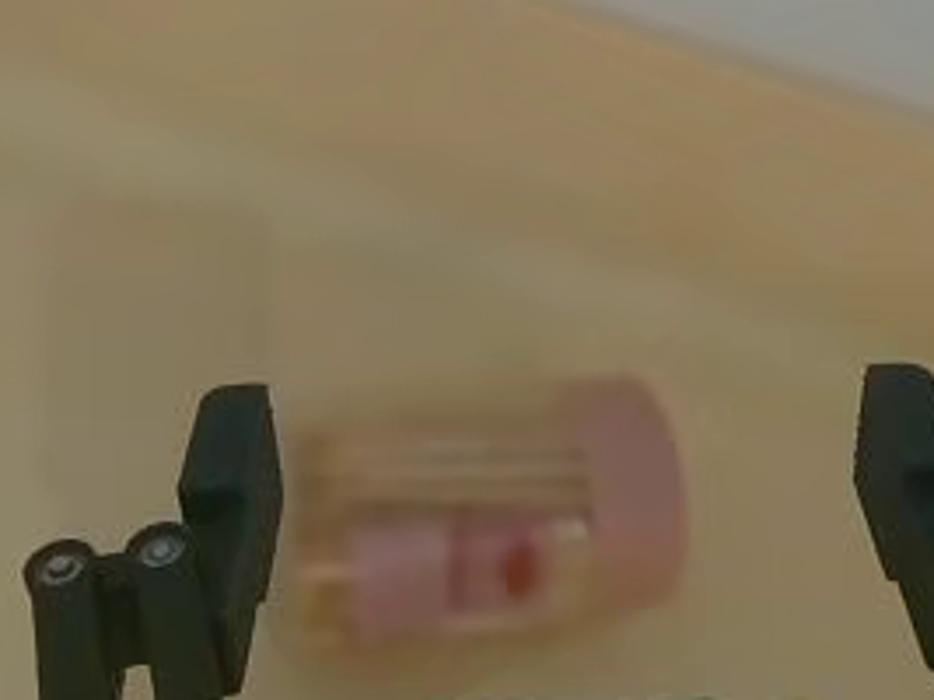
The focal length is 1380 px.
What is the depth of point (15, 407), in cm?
30.3
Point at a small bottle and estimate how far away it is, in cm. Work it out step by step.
Position in the image: (491, 530)
Endpoints: (295, 553), (685, 484)
Apparent size = √((685 − 295)² + (553 − 484)²) = 396 px
Real size ≈ 8.5 cm
Depth = focal length × real size ÷ apparent size = 1380 × 8.5 ÷ 396 = 29.6 cm
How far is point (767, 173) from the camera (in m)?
0.320
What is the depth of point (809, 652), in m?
0.297
